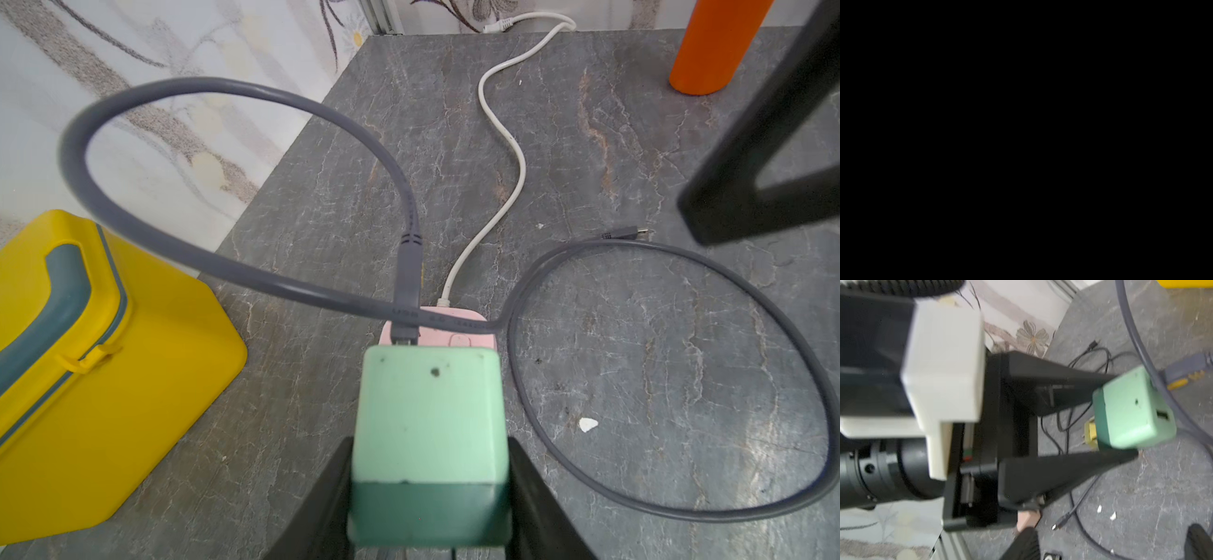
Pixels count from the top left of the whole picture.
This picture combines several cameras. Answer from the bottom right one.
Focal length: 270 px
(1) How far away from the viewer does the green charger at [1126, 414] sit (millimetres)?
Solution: approximately 140 mm
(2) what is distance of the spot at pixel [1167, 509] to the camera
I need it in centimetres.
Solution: approximately 28.9 cm
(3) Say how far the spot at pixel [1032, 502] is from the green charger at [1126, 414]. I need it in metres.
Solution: approximately 0.067 m
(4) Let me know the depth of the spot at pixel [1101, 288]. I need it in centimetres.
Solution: approximately 68.1 cm
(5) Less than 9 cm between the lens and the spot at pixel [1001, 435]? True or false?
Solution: false
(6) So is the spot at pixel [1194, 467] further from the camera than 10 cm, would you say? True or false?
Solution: true
